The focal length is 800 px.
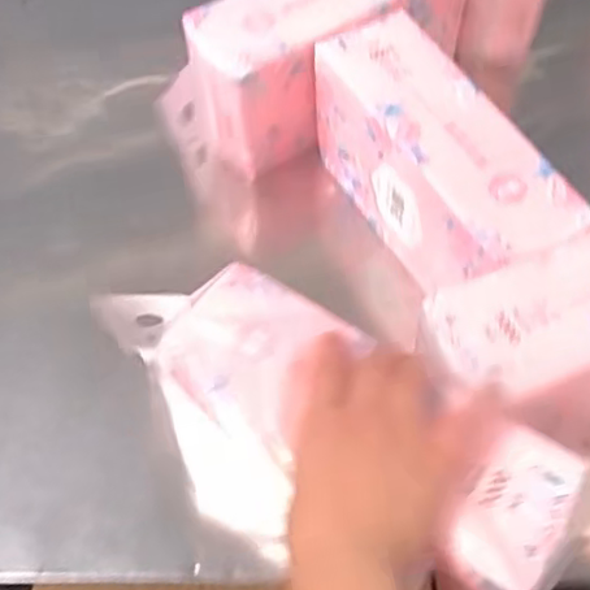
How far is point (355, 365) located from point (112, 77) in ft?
1.67

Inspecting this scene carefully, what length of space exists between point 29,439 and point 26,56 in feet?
1.35

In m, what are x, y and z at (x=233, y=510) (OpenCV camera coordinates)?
(-0.049, 0.175, 0.672)

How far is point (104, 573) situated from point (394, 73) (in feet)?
1.35

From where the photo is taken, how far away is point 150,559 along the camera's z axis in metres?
0.55

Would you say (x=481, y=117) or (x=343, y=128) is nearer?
(x=481, y=117)

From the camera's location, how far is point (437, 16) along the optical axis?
71.1 centimetres

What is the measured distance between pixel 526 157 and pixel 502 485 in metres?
0.24

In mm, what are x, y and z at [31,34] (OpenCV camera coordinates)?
(-268, -269, 831)

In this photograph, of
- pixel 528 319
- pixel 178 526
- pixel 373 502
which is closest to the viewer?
pixel 373 502

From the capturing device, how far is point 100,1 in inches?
33.95

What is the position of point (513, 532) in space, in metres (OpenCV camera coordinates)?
(0.117, 0.125, 0.422)

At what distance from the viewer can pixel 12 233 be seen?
0.80m

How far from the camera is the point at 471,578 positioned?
420 millimetres

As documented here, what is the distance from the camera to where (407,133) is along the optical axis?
1.886ft

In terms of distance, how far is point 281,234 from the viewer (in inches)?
30.91

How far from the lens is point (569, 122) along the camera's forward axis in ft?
3.41

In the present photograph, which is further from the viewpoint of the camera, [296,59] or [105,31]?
[105,31]

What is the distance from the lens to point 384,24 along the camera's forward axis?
2.106 feet

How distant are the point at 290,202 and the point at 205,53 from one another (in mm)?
178

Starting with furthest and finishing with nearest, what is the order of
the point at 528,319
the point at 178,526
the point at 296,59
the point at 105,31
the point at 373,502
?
1. the point at 105,31
2. the point at 296,59
3. the point at 178,526
4. the point at 528,319
5. the point at 373,502

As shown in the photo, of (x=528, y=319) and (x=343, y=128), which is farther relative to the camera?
(x=343, y=128)

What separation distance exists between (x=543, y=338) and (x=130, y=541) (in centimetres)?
30.4
